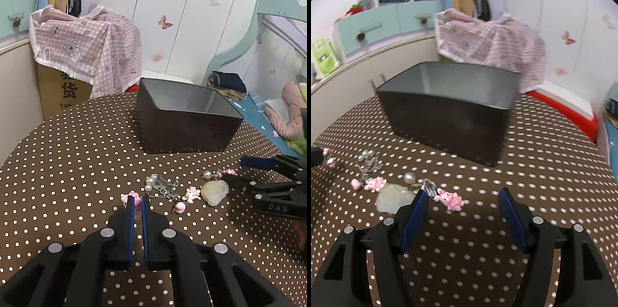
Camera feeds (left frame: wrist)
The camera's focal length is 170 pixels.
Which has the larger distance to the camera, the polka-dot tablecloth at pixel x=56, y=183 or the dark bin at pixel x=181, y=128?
the dark bin
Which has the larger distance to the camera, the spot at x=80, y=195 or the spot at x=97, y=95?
the spot at x=97, y=95
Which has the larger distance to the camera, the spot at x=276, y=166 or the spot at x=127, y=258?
the spot at x=276, y=166
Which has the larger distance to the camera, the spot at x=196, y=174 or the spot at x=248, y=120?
the spot at x=248, y=120
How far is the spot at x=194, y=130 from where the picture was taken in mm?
roughly 210 mm
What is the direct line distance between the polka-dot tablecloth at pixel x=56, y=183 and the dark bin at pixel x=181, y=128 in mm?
roughly 158 mm
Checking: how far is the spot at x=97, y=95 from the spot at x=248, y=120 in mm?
roughly 1040 mm
